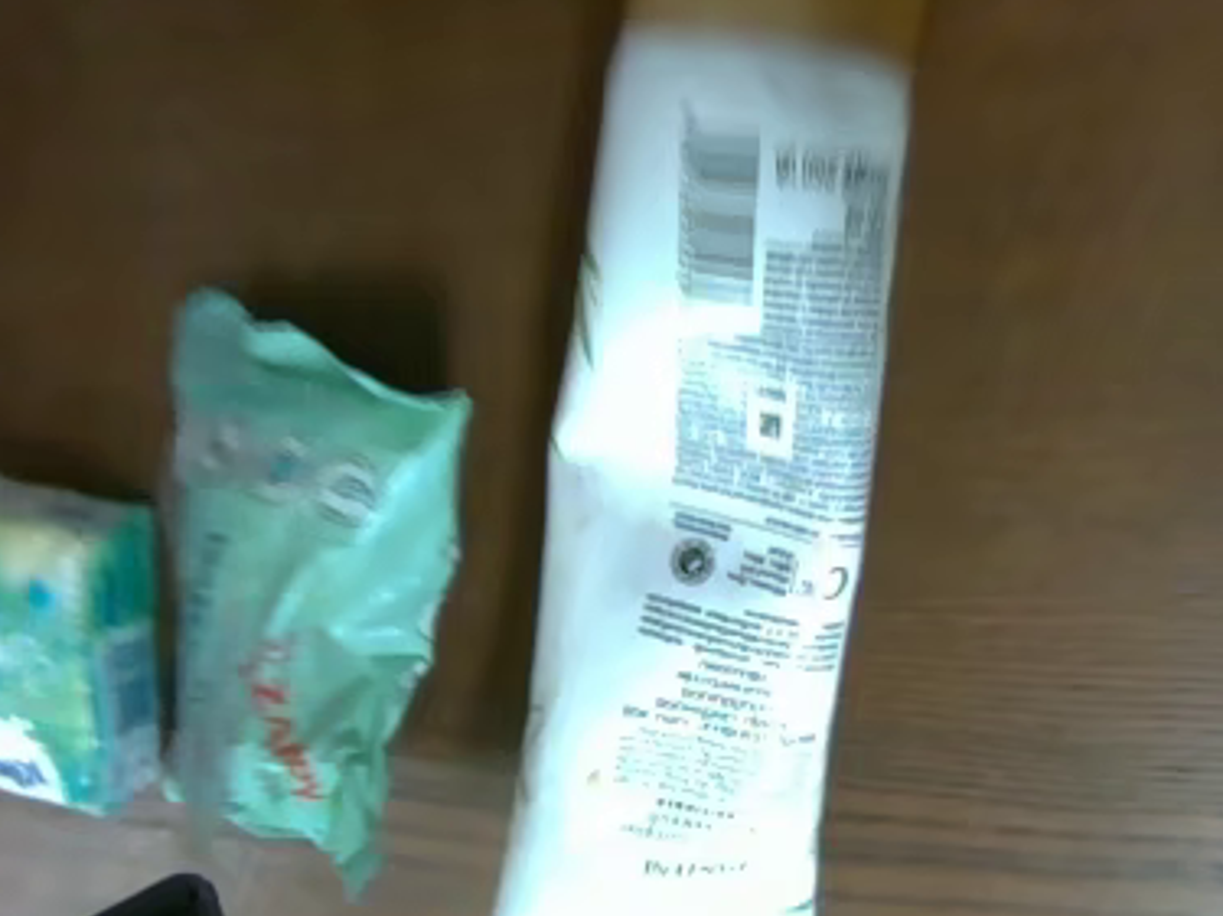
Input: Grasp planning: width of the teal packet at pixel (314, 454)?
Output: 5.1 cm
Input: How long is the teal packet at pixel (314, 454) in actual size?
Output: 10.1 cm
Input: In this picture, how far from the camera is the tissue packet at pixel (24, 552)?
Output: 23.7 cm
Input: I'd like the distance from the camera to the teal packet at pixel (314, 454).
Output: 20.6 cm
